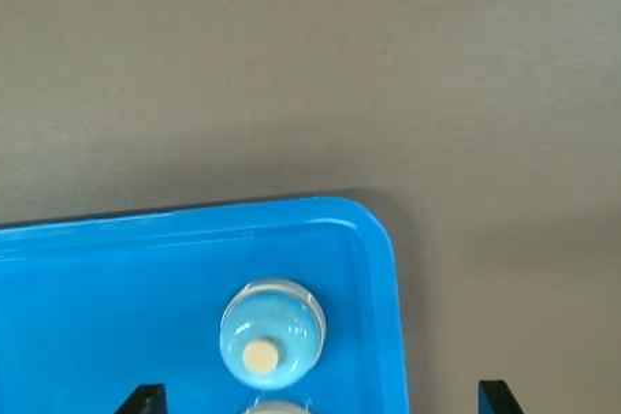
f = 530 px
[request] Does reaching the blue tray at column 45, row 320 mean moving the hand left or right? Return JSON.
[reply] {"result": "left"}
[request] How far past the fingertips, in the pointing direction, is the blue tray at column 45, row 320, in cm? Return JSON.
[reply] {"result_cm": 17.6}
